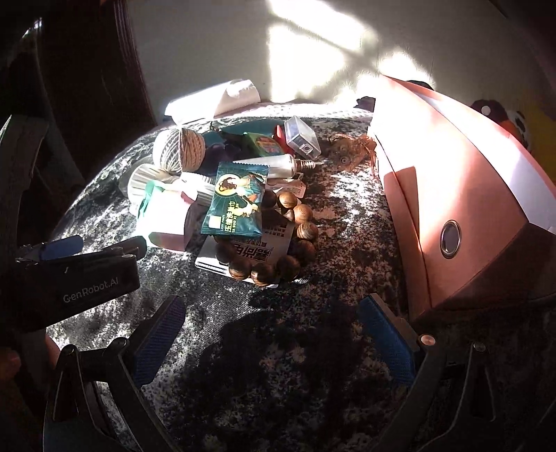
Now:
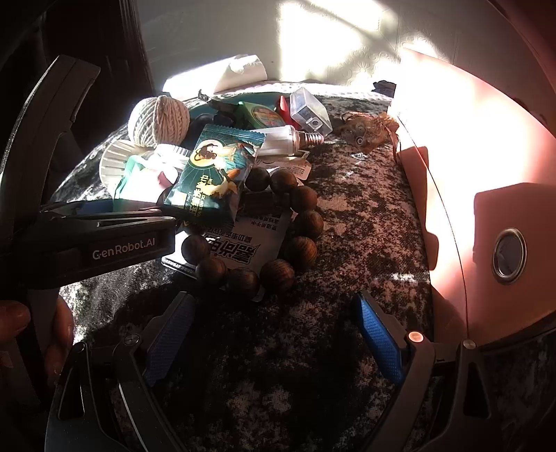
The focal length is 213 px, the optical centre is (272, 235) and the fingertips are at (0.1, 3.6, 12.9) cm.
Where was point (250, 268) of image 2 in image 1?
[268, 263]
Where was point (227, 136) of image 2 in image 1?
[239, 170]
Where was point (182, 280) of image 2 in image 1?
[215, 277]
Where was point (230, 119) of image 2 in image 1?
[238, 148]
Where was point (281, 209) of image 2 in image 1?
[287, 221]
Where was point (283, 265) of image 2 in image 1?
[291, 259]
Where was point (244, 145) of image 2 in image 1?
[255, 176]
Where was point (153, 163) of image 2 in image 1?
[176, 186]
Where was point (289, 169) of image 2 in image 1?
[289, 190]
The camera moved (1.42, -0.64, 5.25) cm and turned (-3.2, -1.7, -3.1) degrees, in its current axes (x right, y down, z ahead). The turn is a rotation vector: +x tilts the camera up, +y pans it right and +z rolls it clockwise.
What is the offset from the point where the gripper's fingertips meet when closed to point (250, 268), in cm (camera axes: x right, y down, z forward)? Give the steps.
Match in image 1: (268, 263)
Lens distortion: small
With the camera's turn undone = (268, 263) rotated by (3.2, 1.7, 3.1) degrees = (273, 251)
Shift in x = 273 − 250 = 23 px
Pixels from centre = 273 − 272 = 1 px
Depth = (focal length × move right − pixels from centre × move ahead) ÷ shift = (213 × 1.42 − 1 × 5.25) ÷ 23 = (302.46 − 5.25) ÷ 23 = 297.21 ÷ 23 = 12.9 cm
Right of the camera = (x − centre x) × depth ÷ focal length = (250 − 272) × 12.9 ÷ 213 = -1.3 cm
Down from the camera = (y − centre y) × depth ÷ focal length = (268 − 235) × 12.9 ÷ 213 = 2.0 cm
Offset = (right, down, depth) − fingertips = (-1.3, 2.0, 12.9) − (0.1, 3.6, 12.9) = (-1.4, -1.6, 0.0) cm
Would closing now pinch that exact spot? maybe
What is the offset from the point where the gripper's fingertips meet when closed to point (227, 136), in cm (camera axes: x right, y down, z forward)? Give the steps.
Match in image 1: (239, 170)
Lens distortion: too large to triangulate
Depth ≈ 15.0 cm
Right of the camera ≈ -3.5 cm
Down from the camera ≈ -7.7 cm
Offset = (right, down, depth) − fingertips = (-3.5, -7.7, 15.0) − (0.1, 3.6, 12.9) = (-3.6, -11.3, 2.1) cm
Would closing now pinch that exact spot? no
